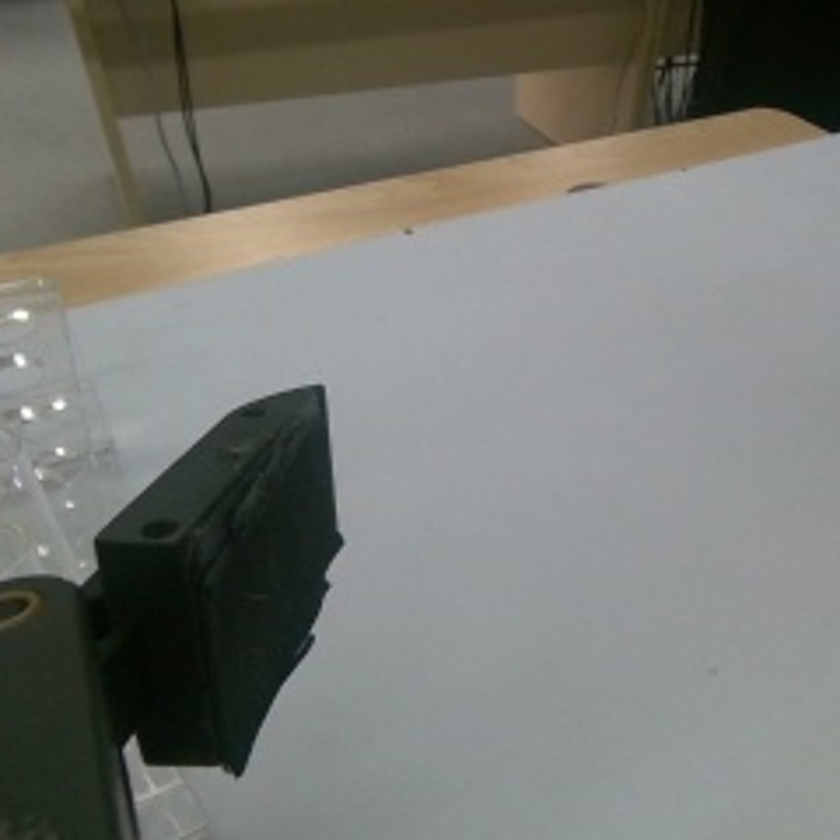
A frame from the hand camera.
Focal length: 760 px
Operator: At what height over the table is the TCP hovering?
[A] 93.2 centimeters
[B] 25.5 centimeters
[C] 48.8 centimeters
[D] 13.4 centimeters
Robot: [D]
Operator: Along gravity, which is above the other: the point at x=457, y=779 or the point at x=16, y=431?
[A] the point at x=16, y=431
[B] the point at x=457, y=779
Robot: [A]
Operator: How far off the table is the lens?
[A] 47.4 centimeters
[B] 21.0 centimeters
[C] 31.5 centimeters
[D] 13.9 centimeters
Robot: [B]
